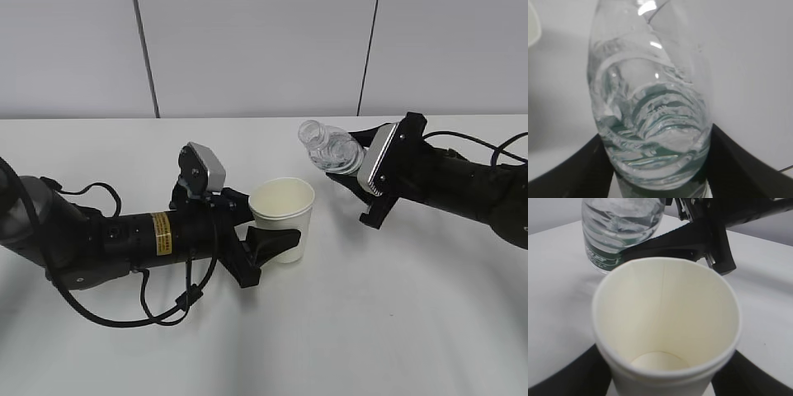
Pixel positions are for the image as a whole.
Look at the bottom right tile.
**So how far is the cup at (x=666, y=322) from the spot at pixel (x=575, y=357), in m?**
Approx. 0.097 metres

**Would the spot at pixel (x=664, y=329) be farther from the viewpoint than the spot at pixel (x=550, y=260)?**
No

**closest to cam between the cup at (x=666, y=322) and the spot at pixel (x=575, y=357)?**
The cup at (x=666, y=322)

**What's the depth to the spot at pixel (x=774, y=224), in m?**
Approx. 0.584 metres

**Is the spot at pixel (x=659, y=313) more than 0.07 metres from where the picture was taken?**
Yes

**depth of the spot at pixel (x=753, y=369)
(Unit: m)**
Approx. 0.085 metres

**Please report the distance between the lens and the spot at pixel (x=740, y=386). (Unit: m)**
Approx. 0.080 metres

